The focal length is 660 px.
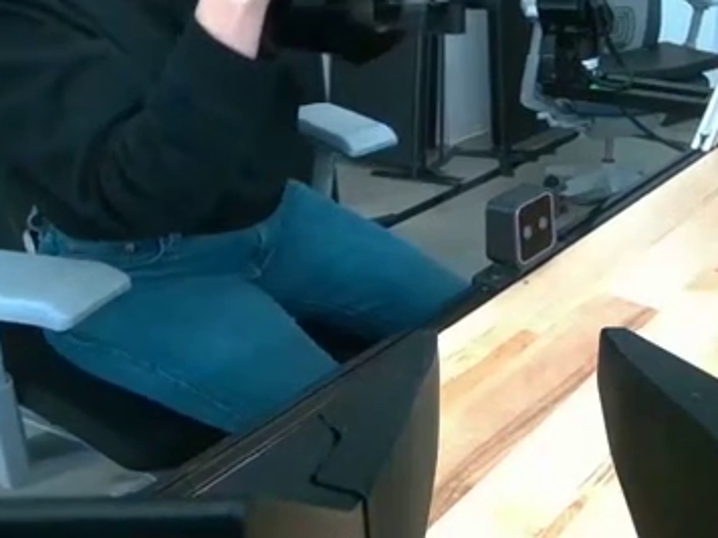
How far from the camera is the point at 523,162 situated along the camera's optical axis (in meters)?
2.615

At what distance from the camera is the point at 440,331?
40.7 centimetres

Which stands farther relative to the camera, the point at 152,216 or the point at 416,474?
the point at 152,216

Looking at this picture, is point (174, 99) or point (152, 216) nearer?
point (174, 99)

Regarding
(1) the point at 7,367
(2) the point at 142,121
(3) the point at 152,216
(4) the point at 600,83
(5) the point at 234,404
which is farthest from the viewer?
(4) the point at 600,83

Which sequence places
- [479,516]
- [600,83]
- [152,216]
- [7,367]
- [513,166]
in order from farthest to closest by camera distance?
[513,166], [600,83], [7,367], [152,216], [479,516]

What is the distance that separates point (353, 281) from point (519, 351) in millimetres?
381

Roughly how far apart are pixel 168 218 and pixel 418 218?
1733 mm

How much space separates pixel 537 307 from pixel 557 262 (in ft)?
0.205

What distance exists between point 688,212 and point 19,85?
1.759ft

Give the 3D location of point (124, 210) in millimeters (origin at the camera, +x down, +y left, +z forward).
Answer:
(-47, 181, 548)

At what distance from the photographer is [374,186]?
255.1 centimetres

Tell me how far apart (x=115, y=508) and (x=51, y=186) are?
57.5cm

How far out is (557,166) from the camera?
247.7cm

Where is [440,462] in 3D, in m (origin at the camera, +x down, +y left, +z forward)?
(0.092, -0.040, 0.313)

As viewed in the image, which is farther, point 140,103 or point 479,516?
point 140,103

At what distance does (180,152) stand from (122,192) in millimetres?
65

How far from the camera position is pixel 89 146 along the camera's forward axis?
53.8 cm

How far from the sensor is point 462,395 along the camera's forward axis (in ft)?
1.152

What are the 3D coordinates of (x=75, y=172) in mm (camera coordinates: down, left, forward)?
(-76, 218, 548)

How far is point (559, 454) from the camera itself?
30.5cm

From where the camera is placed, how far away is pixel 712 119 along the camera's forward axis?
25.44 inches

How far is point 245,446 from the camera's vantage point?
32.3 centimetres
